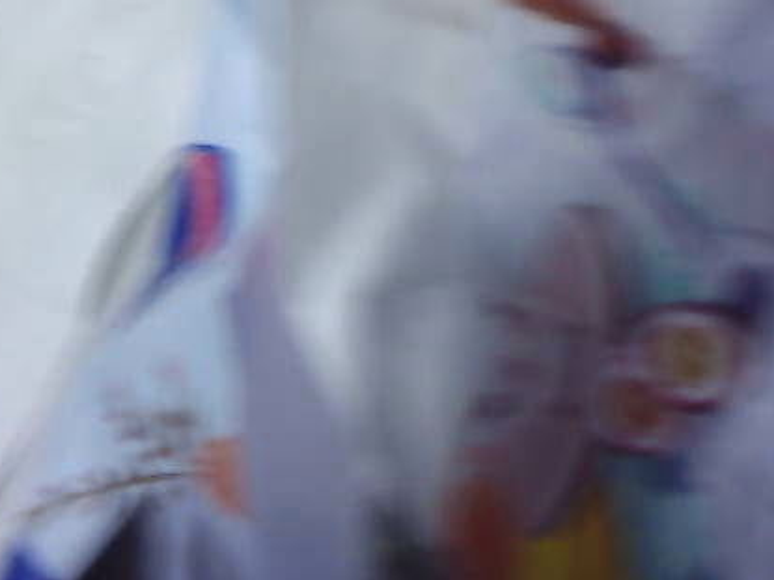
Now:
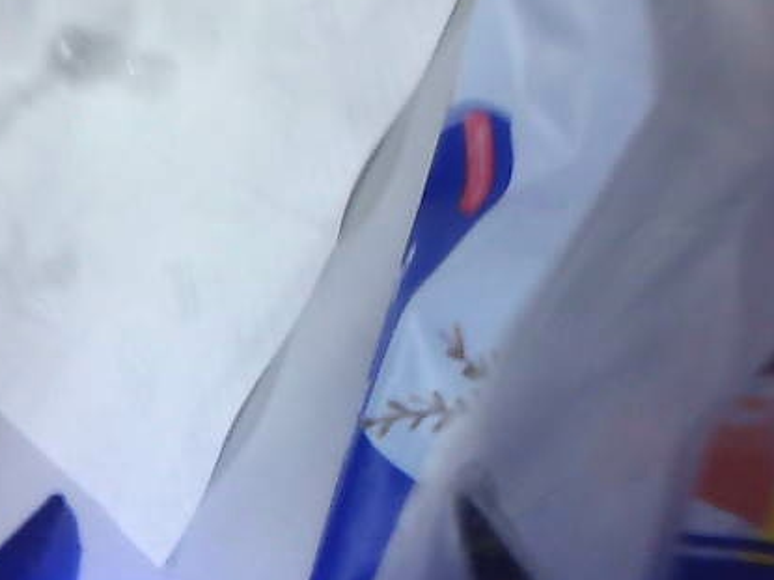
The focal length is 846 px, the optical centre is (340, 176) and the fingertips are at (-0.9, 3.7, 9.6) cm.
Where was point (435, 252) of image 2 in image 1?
[136, 307]
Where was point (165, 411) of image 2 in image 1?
out of view
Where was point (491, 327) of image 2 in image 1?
[169, 383]
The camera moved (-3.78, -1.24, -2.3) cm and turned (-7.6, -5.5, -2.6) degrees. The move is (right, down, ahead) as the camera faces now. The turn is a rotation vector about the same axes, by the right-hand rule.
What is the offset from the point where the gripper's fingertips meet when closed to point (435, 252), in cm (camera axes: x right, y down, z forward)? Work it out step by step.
In image 1: (136, 307)
Lens distortion: small
Corrected for the turn = (136, 307) rotated by (7.6, 5.5, 2.6) degrees = (219, 185)
Shift in x = 219 - 435 = -216 px
Pixels from centre = 219 - 340 = -121 px
Depth = (focal length * move right - pixels from centre * move ahead) / shift = (846 * (-3.78) - (-121) * (-2.3)) / (-216) = (-3197.88 - 278.3) / (-216) = -3476.18 / (-216) = 16.1 cm
Right of the camera = (x - centre x) * depth / focal length = (435 - 340) * 16.1 / 846 = 1.8 cm
Down from the camera = (y - centre y) * depth / focal length = (252 - 176) * 16.1 / 846 = 1.4 cm
From the fingertips = (right, down, depth) - fingertips = (1.8, 1.4, 16.1) - (-0.9, 3.7, 9.6) = (2.7, -2.3, 6.5) cm
If I closed now, would that point be between the fingertips? no
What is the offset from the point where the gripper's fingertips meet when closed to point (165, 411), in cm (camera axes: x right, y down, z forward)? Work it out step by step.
In image 1: out of view, so can't triangulate
Estimated depth ~ 23.2 cm
Right of the camera = (x - centre x) * depth / focal length = (165 - 340) * 23.2 / 846 = -4.8 cm
Down from the camera = (y - centre y) * depth / focal length = (411 - 176) * 23.2 / 846 = 6.4 cm
From the fingertips = (right, down, depth) - fingertips = (-4.8, 6.4, 23.2) - (-0.9, 3.7, 9.6) = (-3.9, 2.7, 13.6) cm
If I closed now, would that point be between the fingertips? no
